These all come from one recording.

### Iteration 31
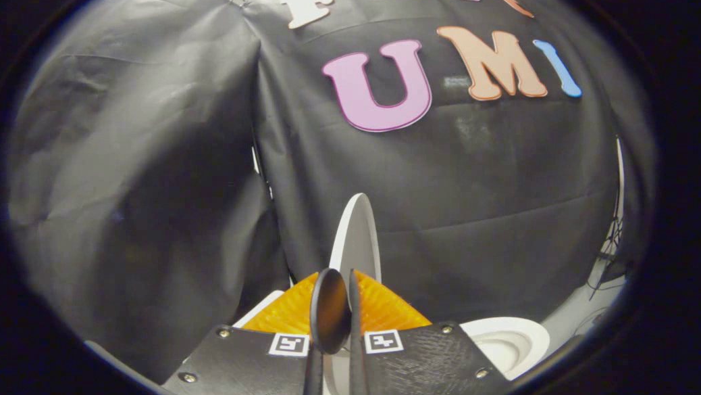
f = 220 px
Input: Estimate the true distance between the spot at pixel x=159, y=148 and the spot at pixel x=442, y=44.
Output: about 32.7 in
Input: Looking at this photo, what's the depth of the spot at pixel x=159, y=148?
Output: about 11.6 in

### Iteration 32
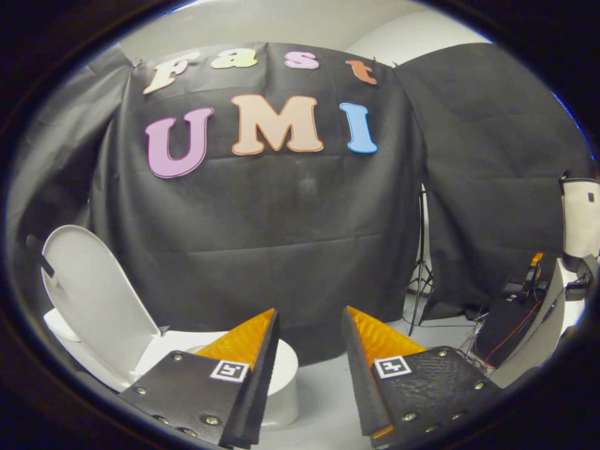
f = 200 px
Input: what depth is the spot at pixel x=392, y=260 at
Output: about 33.0 in
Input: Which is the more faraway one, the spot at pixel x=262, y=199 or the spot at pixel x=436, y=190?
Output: the spot at pixel x=436, y=190
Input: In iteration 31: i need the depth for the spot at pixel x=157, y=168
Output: about 11.3 in
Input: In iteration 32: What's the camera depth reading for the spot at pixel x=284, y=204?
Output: about 29.4 in
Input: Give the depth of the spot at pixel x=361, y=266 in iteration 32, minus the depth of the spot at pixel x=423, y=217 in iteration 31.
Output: 7.4 in
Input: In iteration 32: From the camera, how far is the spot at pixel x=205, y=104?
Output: about 25.8 in
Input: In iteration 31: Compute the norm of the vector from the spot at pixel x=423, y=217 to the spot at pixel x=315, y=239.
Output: about 12.8 in
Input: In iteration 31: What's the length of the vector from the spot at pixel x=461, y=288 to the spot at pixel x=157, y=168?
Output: about 34.2 in
